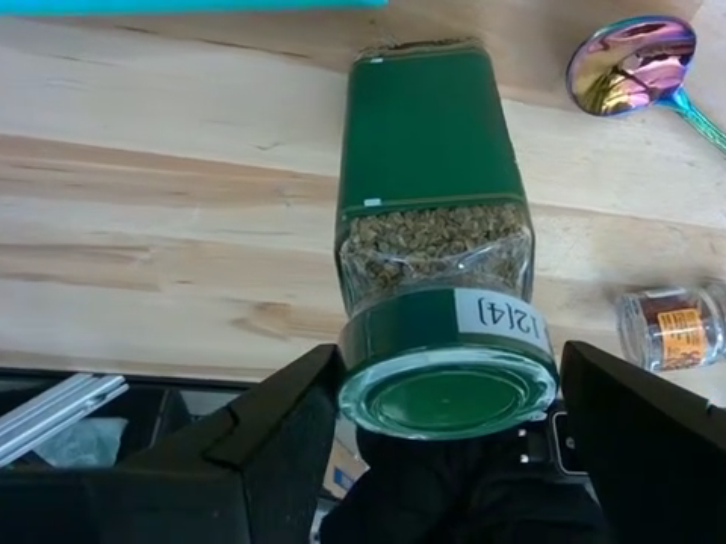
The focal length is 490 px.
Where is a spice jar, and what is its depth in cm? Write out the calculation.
Location: (685, 327)
Edges: (687, 288), (695, 366)
Size in pixels = √((695 − 687)² + (366 − 288)²) = 78 px
Physical size ≈ 3.8 cm
Distance = focal length × physical size / size in pixels = 490 × 3.8 / 78 = 23.9 cm
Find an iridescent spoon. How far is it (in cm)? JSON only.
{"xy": [629, 62], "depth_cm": 13.7}
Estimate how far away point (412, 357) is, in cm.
8.5
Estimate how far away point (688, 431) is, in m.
0.066
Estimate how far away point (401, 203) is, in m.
0.103
